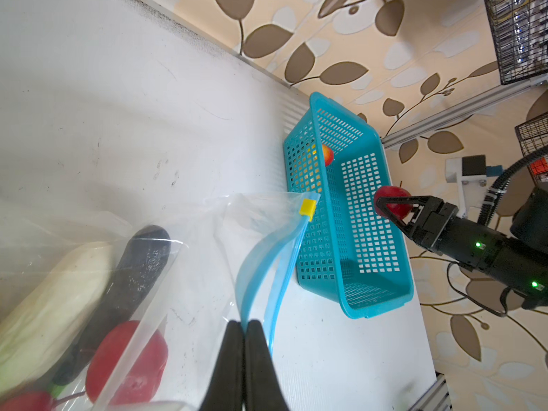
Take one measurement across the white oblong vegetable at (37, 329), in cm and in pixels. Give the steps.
Physical span ~ 5.1 cm
Edge pixels: (15, 307), (62, 354)
Span in the image = sqrt((62 - 15)**2 + (354 - 307)**2) = 66 px
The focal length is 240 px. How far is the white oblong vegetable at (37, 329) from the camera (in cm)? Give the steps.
Depth = focal length * physical span / span in the image = 240 * 5.1 / 66 = 18.5 cm
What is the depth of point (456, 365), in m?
0.689
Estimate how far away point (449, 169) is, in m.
0.356
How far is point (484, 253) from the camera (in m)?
0.295
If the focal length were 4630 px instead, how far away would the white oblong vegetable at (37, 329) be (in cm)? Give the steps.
Depth = focal length * physical span / span in the image = 4630 * 5.1 / 66 = 357.8 cm
